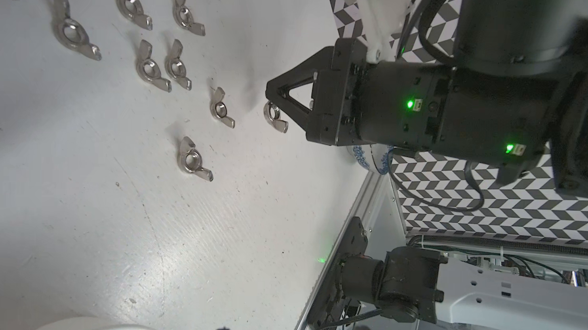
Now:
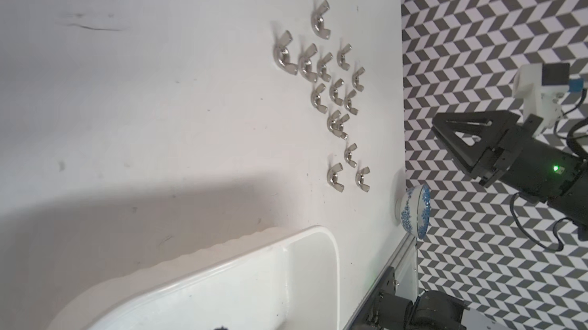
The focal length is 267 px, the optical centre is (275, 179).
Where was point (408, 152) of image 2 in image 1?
hidden
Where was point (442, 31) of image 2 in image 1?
out of view
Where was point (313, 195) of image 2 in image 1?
[154, 208]
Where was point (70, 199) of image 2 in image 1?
out of view
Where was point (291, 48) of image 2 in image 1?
out of view
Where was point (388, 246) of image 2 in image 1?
[344, 196]
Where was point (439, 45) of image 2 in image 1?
out of view
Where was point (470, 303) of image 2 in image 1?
[458, 217]
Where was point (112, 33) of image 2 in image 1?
out of view
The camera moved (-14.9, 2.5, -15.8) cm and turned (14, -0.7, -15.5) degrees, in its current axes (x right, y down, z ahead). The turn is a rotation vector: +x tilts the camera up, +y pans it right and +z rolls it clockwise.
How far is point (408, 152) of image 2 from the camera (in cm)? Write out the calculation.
In image 1: hidden, so can't triangulate
Depth by eye ≈ 69.6 cm
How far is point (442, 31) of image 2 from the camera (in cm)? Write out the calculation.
In image 1: out of view, so can't triangulate
Depth by eye ≈ 58.4 cm
